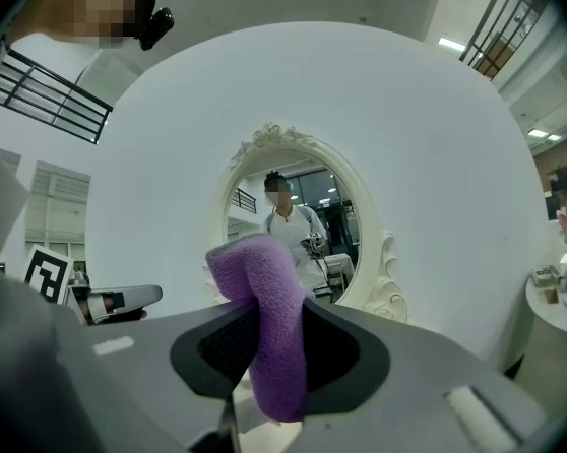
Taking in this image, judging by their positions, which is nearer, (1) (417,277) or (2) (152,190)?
(1) (417,277)

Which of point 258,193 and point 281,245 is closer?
point 281,245

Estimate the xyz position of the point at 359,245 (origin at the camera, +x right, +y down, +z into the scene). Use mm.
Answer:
(229, 57, 435)

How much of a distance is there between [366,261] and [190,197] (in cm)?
66.2

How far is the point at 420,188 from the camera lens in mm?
379

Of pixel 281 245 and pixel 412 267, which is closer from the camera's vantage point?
pixel 281 245

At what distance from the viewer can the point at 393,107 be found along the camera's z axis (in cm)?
41.6

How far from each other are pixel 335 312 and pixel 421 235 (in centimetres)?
47.6

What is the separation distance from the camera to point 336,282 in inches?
17.84

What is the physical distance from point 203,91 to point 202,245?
2.666ft

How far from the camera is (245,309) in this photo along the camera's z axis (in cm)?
8.5

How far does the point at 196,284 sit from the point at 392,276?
662mm

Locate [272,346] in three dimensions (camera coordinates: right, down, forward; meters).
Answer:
(-0.007, 0.082, 0.089)

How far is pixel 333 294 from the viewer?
449mm

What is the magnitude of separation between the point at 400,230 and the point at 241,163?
0.553m

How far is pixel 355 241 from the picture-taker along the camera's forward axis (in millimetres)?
447

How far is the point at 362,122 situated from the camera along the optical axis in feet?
1.425

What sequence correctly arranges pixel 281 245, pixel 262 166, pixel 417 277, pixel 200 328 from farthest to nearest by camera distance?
pixel 262 166 → pixel 417 277 → pixel 281 245 → pixel 200 328

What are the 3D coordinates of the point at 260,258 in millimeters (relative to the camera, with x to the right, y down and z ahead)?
(-16, 23, 106)

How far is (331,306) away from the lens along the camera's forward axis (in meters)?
0.092

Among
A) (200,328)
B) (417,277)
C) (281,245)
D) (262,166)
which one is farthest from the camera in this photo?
(262,166)

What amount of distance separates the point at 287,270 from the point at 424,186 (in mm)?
542

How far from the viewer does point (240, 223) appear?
54.1 cm
